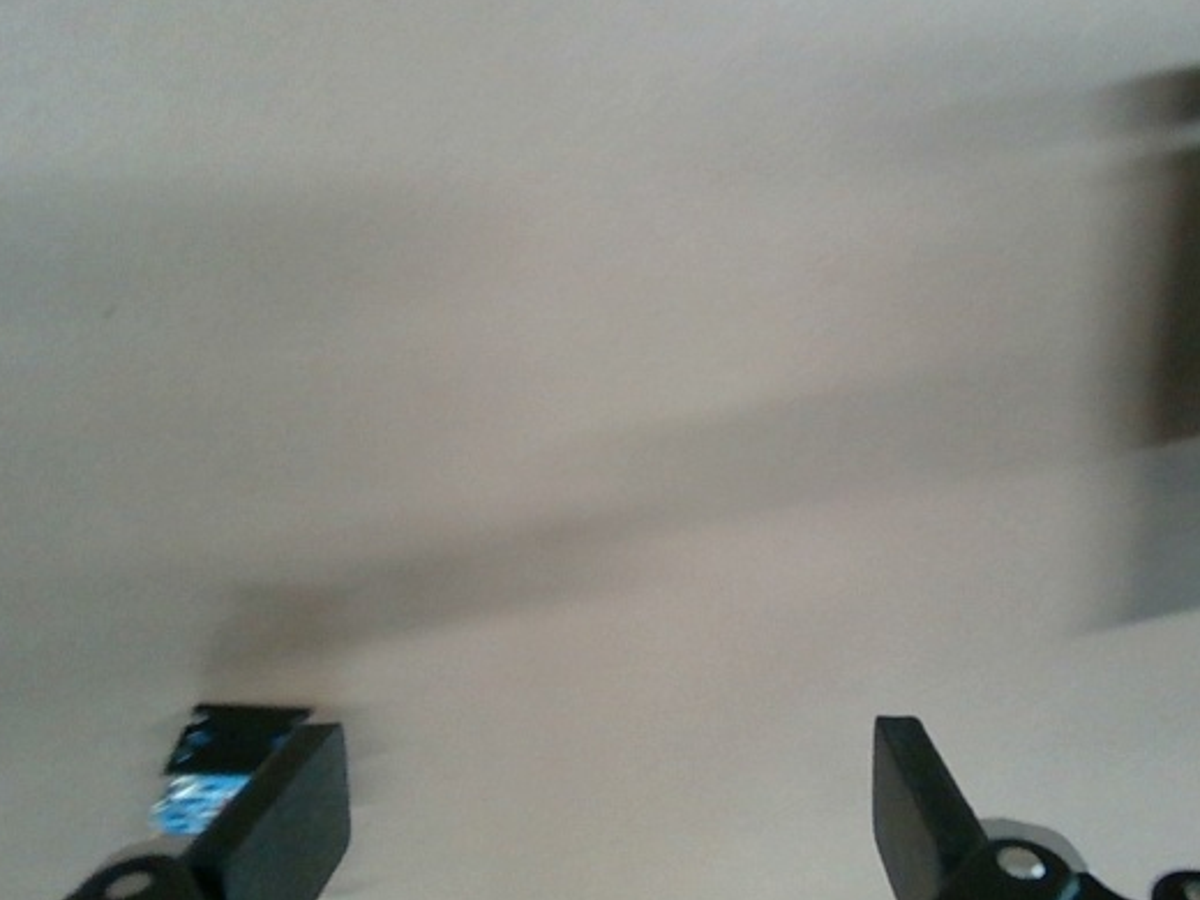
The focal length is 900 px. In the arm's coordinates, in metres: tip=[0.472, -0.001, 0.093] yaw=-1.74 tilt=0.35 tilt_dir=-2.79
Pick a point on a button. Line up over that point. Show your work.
Button: at (215, 771)
Going straight down, the gripper lands at: (572, 491)
Offset right in the picture: about -0.101 m
Offset up in the picture: about -0.060 m
Picture right, in the arm's axes = (cos(yaw), sin(yaw)) = (cos(-1.74), sin(-1.74)) = (-0.168, -0.986)
Picture up, in the arm's axes = (-sin(yaw), cos(yaw)) = (0.986, -0.168)
Move = offset right * picture right + offset up * picture up = -0.101 * (-0.168, -0.986) + (-0.060) * (0.986, -0.168) = (-0.042, 0.110) m
Target = tip + move = (0.472, -0.001) + (-0.042, 0.110) = (0.430, 0.109) m
Distance to move = sqrt((-0.042)^2 + 0.110^2) = 0.118 m
Lined up to begin with (within 0.02 m)? 0.118 >= 0.02, so no
